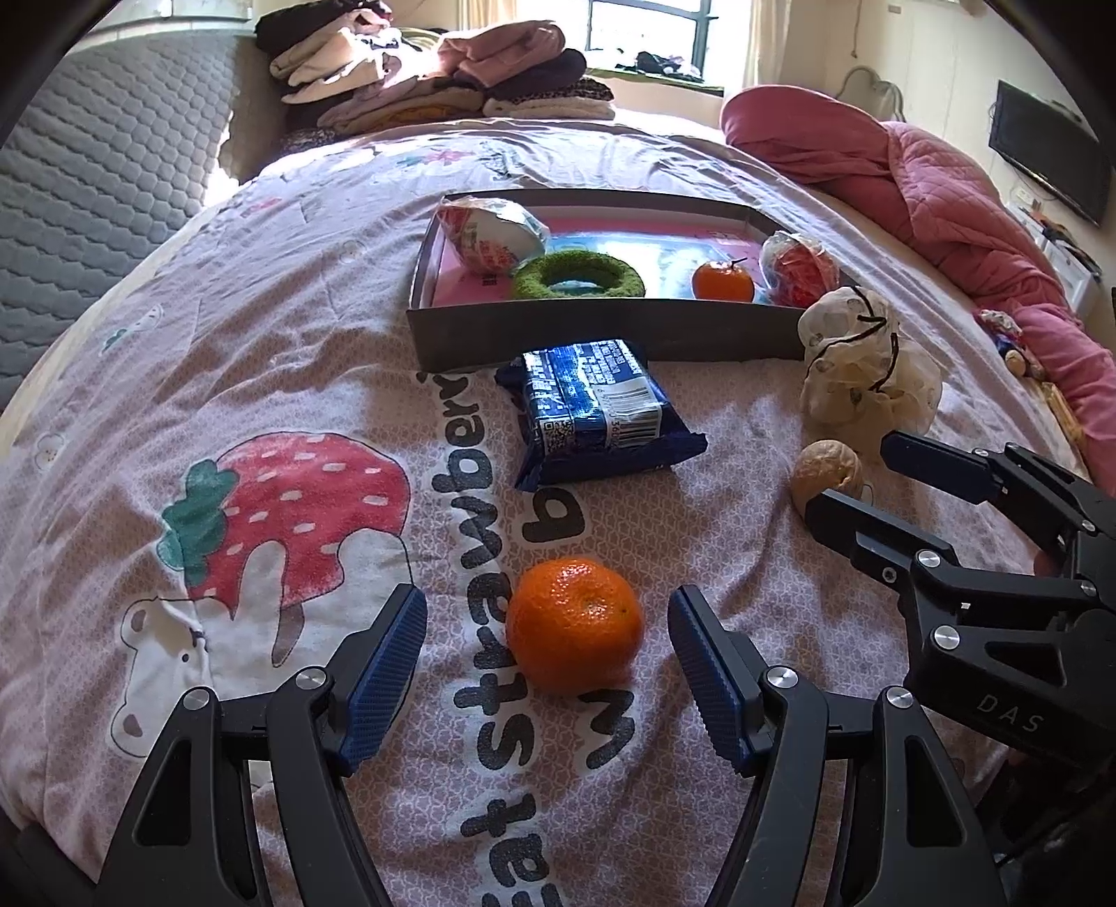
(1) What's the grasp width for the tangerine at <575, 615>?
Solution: 3.8 cm.
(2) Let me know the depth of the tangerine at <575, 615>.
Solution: 10.7 cm.
